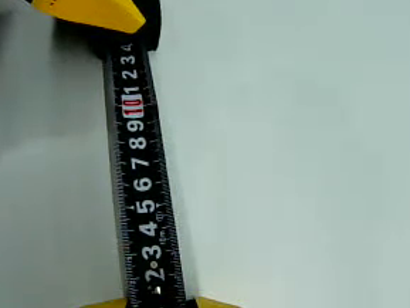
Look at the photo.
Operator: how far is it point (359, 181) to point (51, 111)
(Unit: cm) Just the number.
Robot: 17.5
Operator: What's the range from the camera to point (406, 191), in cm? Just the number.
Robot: 15.4
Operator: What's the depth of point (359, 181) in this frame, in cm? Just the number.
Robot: 15.2
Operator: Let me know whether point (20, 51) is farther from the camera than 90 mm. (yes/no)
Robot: yes
